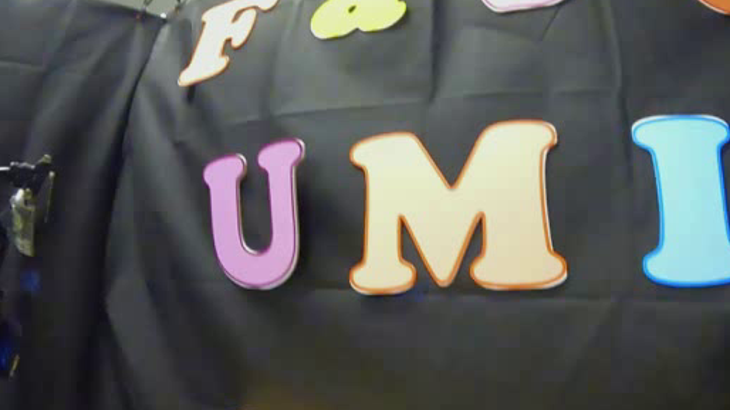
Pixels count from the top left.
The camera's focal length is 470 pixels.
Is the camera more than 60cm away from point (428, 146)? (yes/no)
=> Yes.
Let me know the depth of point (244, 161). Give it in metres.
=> Roughly 1.003m.
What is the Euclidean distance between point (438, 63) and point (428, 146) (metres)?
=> Roughly 0.211m.
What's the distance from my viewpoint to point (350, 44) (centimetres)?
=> Roughly 97.2cm.
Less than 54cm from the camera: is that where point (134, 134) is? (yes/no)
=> No.
